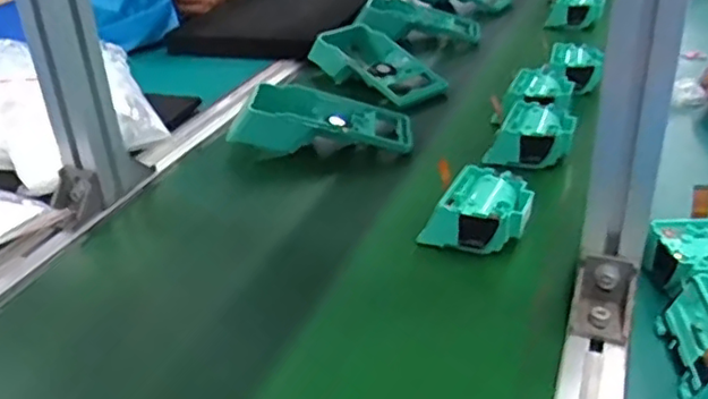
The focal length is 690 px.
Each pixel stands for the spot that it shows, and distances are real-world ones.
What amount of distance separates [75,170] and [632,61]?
1.546 ft

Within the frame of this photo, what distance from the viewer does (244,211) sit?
2.294 ft

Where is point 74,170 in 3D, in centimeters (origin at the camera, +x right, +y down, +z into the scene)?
(-25.2, -2.6, 62.4)

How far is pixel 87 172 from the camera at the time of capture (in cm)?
61.9

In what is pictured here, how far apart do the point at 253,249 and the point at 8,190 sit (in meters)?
0.231

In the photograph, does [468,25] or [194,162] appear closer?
[194,162]

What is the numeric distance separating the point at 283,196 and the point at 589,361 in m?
0.366

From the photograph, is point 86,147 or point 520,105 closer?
point 86,147

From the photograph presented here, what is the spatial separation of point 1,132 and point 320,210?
0.305 m

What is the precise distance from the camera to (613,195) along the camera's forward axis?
0.450 m

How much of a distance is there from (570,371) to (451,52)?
713 millimetres

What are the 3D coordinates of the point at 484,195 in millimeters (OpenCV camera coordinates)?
(109, -4, 577)

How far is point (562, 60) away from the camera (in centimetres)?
83.0

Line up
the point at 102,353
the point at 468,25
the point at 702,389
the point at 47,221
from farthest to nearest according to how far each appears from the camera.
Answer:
the point at 468,25 → the point at 102,353 → the point at 47,221 → the point at 702,389

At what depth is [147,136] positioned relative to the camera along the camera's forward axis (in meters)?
0.706

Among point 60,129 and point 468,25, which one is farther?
point 468,25

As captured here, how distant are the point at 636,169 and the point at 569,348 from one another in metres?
0.123

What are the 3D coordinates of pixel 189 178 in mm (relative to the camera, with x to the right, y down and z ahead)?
(-164, -21, 692)

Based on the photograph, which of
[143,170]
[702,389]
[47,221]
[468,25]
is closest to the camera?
[702,389]

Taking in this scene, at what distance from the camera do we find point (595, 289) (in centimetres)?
47.3

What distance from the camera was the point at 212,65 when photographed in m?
1.010

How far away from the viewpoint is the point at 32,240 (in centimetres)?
59.3

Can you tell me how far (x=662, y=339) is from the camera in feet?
1.455
